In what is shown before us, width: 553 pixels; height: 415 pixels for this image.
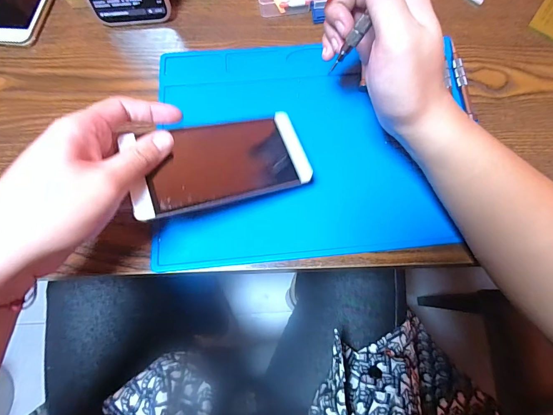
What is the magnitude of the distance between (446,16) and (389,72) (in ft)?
0.81

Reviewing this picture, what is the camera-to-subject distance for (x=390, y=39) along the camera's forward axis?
0.610 ft

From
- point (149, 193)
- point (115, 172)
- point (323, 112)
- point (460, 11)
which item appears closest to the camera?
point (115, 172)

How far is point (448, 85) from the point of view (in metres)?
0.32

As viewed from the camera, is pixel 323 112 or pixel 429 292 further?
pixel 429 292

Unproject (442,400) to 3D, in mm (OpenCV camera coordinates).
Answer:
(234, 268, 465)

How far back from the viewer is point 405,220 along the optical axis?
0.30 m

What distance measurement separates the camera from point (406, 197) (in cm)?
29.6

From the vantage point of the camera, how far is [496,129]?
31.9cm

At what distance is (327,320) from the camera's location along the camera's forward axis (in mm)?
486

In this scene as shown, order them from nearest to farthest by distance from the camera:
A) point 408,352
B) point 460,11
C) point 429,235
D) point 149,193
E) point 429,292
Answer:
point 149,193, point 429,235, point 460,11, point 408,352, point 429,292

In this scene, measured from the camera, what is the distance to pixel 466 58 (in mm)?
341

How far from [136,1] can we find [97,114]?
0.655 feet

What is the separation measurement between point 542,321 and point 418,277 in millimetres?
813

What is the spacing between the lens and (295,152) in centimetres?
28.6

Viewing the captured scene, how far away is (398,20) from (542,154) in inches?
9.55

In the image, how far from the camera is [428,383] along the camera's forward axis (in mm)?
510

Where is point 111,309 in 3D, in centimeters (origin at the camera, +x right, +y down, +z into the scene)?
(-24.2, 14.8, 51.2)

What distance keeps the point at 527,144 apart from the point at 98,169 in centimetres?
38.4

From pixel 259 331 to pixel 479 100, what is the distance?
0.85 meters

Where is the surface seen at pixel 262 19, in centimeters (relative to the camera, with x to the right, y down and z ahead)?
(-1.5, -21.9, 36.2)

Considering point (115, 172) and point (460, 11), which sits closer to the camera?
point (115, 172)

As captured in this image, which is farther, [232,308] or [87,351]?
[232,308]
